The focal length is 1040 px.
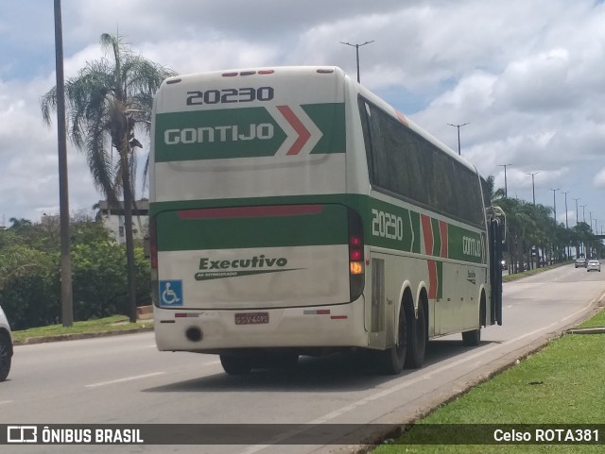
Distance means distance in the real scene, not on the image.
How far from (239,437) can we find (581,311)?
28588 millimetres

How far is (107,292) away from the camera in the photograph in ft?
152

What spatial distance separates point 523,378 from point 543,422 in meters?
3.84

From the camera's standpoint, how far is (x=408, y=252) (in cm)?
1545

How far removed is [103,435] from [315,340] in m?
3.89

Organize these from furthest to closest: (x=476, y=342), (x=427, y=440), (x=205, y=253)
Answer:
(x=476, y=342), (x=205, y=253), (x=427, y=440)

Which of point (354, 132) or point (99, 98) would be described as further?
point (99, 98)

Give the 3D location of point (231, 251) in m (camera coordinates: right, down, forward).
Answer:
(-0.89, 0.31, 13.02)

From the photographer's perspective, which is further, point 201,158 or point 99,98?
point 99,98

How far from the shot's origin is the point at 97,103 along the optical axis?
35250mm

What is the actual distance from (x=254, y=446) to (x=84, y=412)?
2997 millimetres

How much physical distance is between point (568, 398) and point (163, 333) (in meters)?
5.16

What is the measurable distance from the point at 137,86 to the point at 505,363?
24.1 m

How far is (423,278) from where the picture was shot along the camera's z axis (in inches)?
644

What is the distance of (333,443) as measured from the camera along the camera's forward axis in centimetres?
860

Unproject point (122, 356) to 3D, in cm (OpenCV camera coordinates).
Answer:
(-350, 252, 2019)

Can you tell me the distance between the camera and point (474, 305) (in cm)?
2136

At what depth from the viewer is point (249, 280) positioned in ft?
42.5

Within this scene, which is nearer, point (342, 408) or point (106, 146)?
point (342, 408)

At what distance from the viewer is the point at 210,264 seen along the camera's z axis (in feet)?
42.8

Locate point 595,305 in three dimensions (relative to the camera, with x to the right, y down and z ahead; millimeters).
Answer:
(10951, 2937, 38875)

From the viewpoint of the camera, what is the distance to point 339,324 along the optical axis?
12.7 meters

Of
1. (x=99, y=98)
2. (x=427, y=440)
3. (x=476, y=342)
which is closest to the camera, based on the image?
(x=427, y=440)
